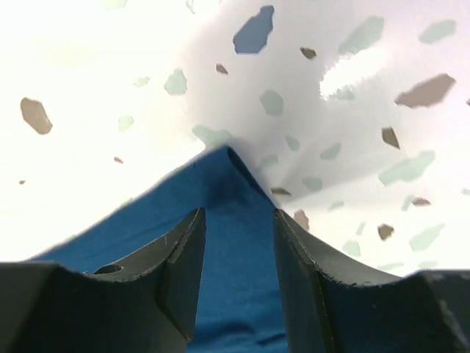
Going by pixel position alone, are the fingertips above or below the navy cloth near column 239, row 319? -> Above.
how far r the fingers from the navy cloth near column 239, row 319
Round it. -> 0.12 m.
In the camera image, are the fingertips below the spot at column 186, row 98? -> Yes.
